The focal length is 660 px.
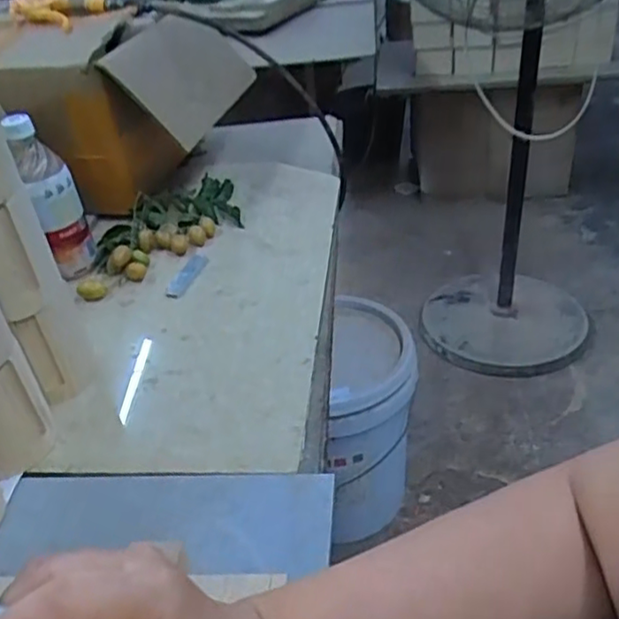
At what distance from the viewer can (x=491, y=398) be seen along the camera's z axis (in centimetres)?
148.4

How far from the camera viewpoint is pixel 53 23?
848 mm

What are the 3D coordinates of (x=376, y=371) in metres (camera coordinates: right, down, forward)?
(0.122, 0.114, 1.213)

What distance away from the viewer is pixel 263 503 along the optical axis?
489 mm

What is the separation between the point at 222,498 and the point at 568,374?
1.25 metres

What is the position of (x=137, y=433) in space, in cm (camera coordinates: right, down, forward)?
(-14.8, 10.7, 56.8)

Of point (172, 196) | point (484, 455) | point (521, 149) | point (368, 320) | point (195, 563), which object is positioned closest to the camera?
point (195, 563)

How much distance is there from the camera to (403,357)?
107.1 centimetres

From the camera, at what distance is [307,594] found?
29.6 centimetres

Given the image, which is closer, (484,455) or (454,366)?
(484,455)

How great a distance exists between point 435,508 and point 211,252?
30.39 inches

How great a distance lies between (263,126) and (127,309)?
0.48m

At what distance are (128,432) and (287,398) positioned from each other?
0.14m

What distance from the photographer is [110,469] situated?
1.771 feet

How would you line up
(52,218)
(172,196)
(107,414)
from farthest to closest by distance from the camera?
(172,196) → (52,218) → (107,414)

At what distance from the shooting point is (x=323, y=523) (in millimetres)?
474

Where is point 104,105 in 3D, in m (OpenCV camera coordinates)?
(-0.245, -0.244, 0.796)

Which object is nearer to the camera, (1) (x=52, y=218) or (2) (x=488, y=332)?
(1) (x=52, y=218)

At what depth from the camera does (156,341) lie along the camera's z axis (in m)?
0.66

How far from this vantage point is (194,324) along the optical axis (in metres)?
0.67

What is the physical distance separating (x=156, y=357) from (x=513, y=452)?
96.9 centimetres

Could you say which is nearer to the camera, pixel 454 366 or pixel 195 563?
pixel 195 563

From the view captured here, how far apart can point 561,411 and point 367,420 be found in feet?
2.11
